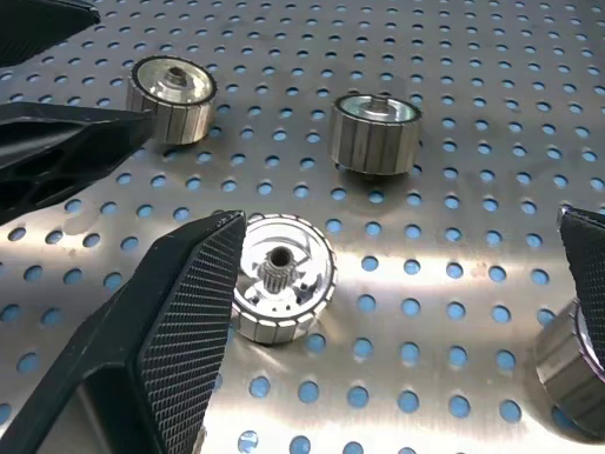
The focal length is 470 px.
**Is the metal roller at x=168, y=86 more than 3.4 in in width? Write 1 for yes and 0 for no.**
0

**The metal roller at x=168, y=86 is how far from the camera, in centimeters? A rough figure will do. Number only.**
20

